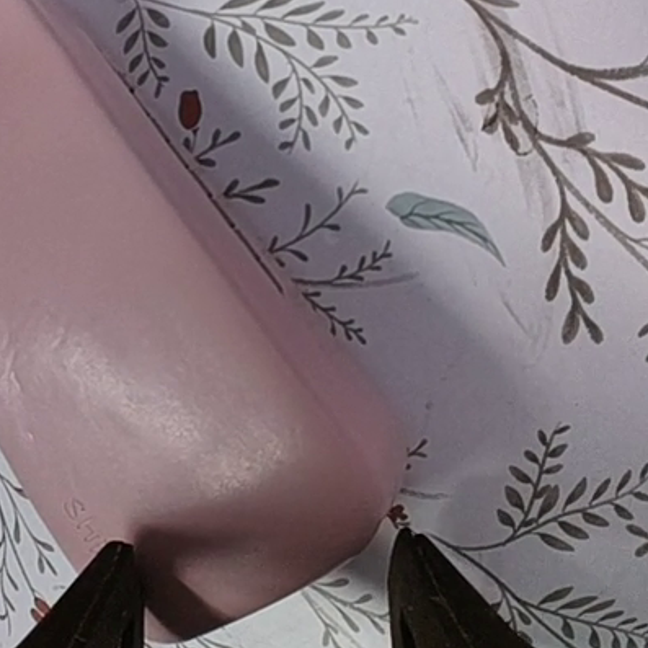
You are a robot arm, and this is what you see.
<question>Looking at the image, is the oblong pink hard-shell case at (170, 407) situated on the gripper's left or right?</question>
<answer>left</answer>
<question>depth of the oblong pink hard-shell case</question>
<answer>approx. 9.0 cm</answer>
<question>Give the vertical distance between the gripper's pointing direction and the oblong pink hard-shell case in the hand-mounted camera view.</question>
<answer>up by 3.0 cm</answer>
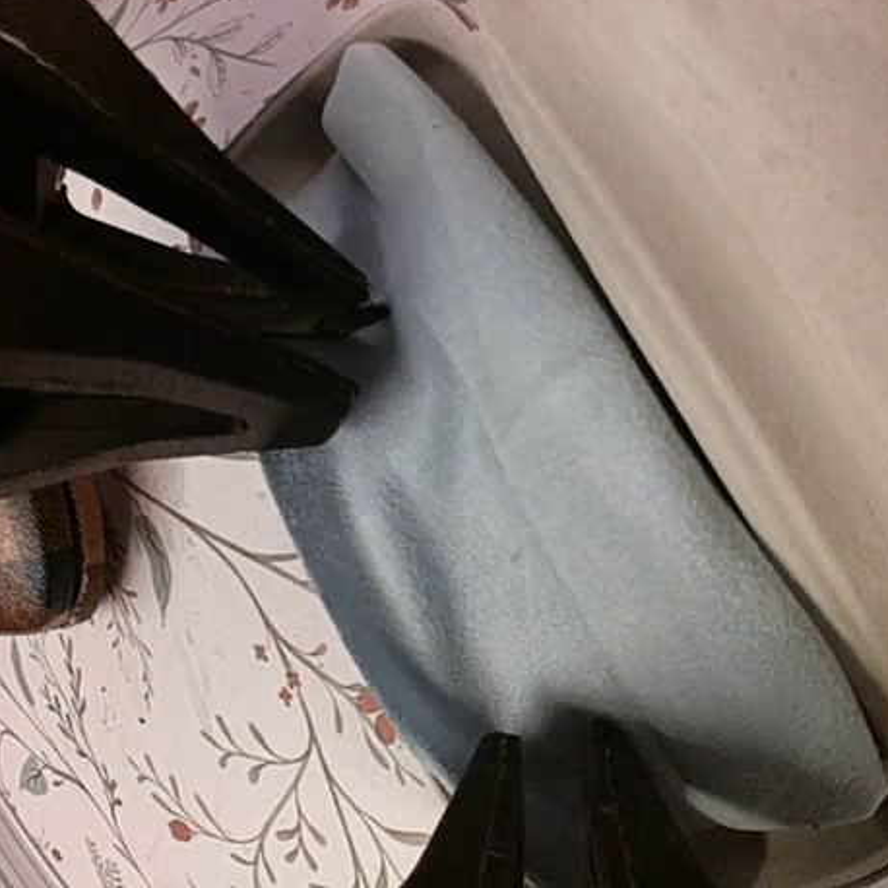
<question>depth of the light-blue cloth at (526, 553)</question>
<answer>approx. 9.9 cm</answer>
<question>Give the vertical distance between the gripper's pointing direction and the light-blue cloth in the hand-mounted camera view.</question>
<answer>up by 2.7 cm</answer>
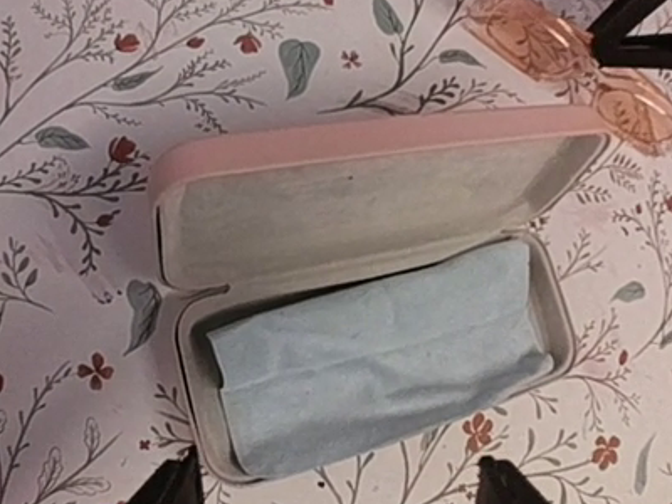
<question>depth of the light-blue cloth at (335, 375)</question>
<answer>approx. 20.7 cm</answer>
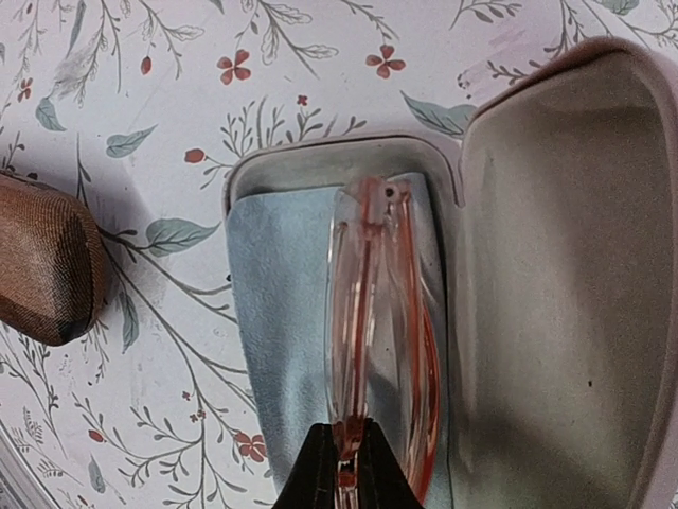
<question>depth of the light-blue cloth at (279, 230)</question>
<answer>approx. 11.6 cm</answer>
